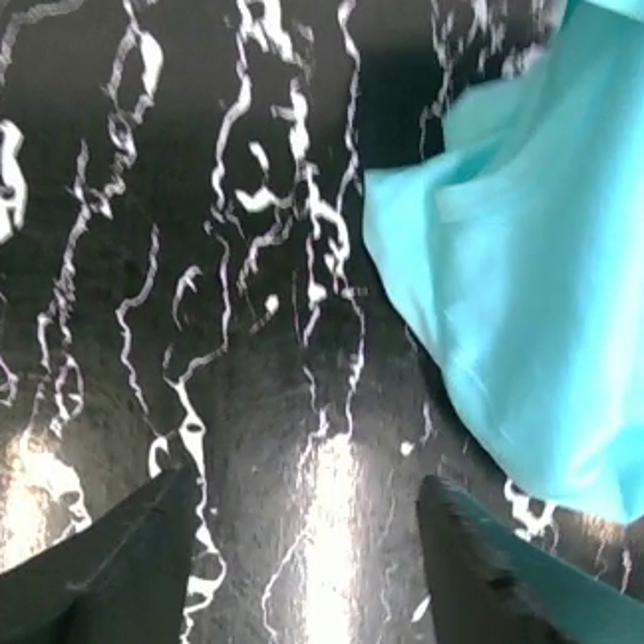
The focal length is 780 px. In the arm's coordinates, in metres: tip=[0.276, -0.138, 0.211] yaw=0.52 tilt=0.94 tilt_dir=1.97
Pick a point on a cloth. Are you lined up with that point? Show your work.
Cloth: pixel (567, 255)
Going straight down, the gripper lands at: (240, 467)
Gap right in the image ~ 0.116 m
Gap up in the image ~ 0.082 m
Image right, in the arm's axes = (cos(yaw), sin(yaw)) = (cos(0.52), sin(0.52)) = (0.868, 0.497)
Image up, in the arm's axes = (-sin(yaw), cos(yaw)) = (-0.497, 0.868)
Move = gap right * image right + gap up * image up = 0.116 * (0.868, 0.497) + 0.082 * (-0.497, 0.868) = (0.060, 0.129) m
Goal = tip + move = (0.276, -0.138) + (0.060, 0.129) = (0.336, -0.009) m
Length of the move = sqrt(0.060**2 + 0.129**2) = 0.142 m
Lined up (within 0.02 m)? 0.142 >= 0.02, so no
